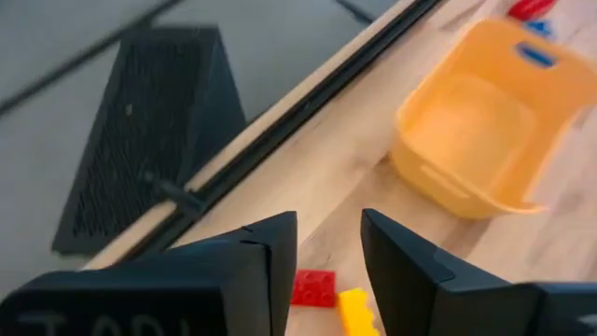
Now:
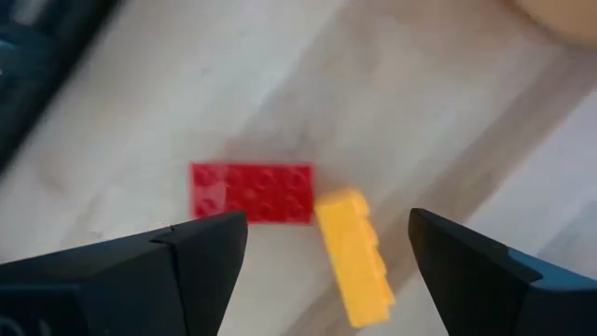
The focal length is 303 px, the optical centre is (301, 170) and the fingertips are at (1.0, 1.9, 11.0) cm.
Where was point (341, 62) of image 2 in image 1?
[349, 219]
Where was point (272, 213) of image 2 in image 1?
[312, 300]
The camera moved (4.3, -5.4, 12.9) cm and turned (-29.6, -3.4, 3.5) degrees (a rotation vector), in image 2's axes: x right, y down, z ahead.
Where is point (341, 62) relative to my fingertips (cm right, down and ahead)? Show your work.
Same point in image 1: (349, 219)
Lens distortion: small
Without the rotation = (349, 219) rotated by (29.6, 3.4, -3.5) degrees = (369, 53)
Shift in x = 369 - 341 = 28 px
Pixels from centre = 369 - 301 = 68 px
Depth = (focal length * move right - pixels from centre * move ahead) / shift = (303 * 4.3 - 68 * 12.9) / 28 = (1302.9 - 877.2) / 28 = 425.7 / 28 = 15.2 cm
Right of the camera = (x - centre x) * depth / focal length = (341 - 301) * 15.2 / 303 = 2.0 cm
Down from the camera = (y - centre y) * depth / focal length = (62 - 170) * 15.2 / 303 = -5.4 cm
Offset = (right, down, depth) - fingertips = (2.0, -5.4, 15.2) - (1.0, 1.9, 11.0) = (1.0, -7.3, 4.2) cm
Between the fingers? no
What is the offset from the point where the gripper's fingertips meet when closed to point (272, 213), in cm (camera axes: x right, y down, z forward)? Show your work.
Same point in image 1: (312, 300)
Lens distortion: small
Without the rotation = (312, 300) rotated by (29.6, 3.4, -3.5) degrees = (332, 135)
Shift in y = 135 - 213 = -78 px
Pixels from centre = 135 - 170 = -35 px
Depth = (focal length * move down - pixels from centre * move ahead) / shift = (303 * (-5.4) - (-35) * 12.9) / (-78) = (-1636.2 - (-451.5)) / (-78) = -1184.7 / (-78) = 15.2 cm
Right of the camera = (x - centre x) * depth / focal length = (272 - 301) * 15.2 / 303 = -1.5 cm
Down from the camera = (y - centre y) * depth / focal length = (213 - 170) * 15.2 / 303 = 2.2 cm
Offset = (right, down, depth) - fingertips = (-1.5, 2.2, 15.2) - (1.0, 1.9, 11.0) = (-2.5, 0.3, 4.2) cm
Between the fingers? no
